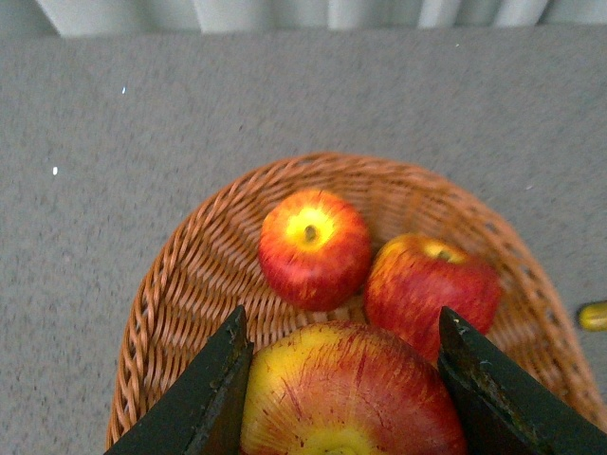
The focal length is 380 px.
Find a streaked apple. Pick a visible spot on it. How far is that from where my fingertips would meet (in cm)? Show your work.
Where the fingertips would meet: pixel (341, 301), depth ≈ 10.2 cm
Streaked apple: pixel (420, 275), depth ≈ 18.8 cm
Forward = object depth − fingertip depth = 18.8 − 10.2 = 8.6 cm
Right of the fingertips ≈ 4.8 cm
Down from the fingertips ≈ 0.3 cm
Distance = √(forward² + right² + down²) = √(8.6² + 4.8² + 0.3²) = 9.9 cm
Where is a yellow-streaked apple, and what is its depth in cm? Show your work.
Location: (315, 255)
Edges: (277, 206), (352, 293)
Apparent size = √((352 − 277)² + (293 − 206)²) = 115 px
Physical size ≈ 6.6 cm
Distance = focal length × physical size ÷ apparent size = 380 × 6.6 ÷ 115 = 21.8 cm
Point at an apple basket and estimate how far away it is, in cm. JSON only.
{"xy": [205, 272], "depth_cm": 24.5}
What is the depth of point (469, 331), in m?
0.09
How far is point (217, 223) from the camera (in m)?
0.24
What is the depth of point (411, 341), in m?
0.18
